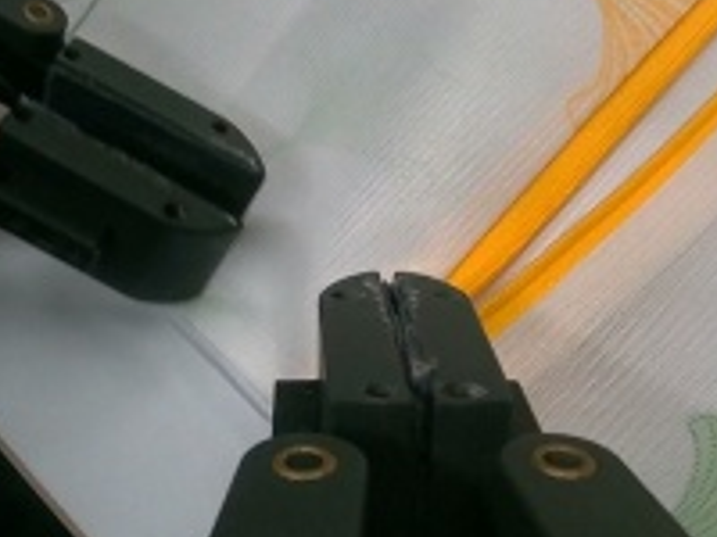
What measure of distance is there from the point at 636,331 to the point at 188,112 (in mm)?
84

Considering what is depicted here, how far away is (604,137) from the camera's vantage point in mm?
137

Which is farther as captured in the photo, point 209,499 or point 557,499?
point 209,499

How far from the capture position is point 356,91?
0.16 metres

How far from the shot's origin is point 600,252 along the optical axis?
127 mm

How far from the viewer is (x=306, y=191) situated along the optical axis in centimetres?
15.1

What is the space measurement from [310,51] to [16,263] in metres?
0.08

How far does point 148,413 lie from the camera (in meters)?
0.14

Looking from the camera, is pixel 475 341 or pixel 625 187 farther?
pixel 625 187

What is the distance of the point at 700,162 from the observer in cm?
13.0

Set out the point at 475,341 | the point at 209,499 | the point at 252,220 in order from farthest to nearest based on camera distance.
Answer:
the point at 252,220, the point at 209,499, the point at 475,341

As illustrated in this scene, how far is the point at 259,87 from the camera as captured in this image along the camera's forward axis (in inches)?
6.57

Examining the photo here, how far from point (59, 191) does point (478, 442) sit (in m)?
0.09

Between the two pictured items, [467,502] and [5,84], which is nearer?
[467,502]

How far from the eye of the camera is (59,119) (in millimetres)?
132

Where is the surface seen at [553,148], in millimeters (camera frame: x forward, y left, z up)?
(139, -34, 21)

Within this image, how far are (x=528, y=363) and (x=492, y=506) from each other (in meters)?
0.05

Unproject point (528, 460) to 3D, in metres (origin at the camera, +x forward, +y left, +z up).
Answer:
(0.070, -0.015, -0.017)

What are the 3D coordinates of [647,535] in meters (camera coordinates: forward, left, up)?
(0.060, -0.022, -0.021)

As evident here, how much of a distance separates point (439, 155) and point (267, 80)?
0.145ft

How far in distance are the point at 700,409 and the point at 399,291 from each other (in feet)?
0.16

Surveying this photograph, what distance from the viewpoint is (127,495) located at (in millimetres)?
133

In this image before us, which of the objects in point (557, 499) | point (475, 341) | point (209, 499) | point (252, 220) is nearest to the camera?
point (557, 499)
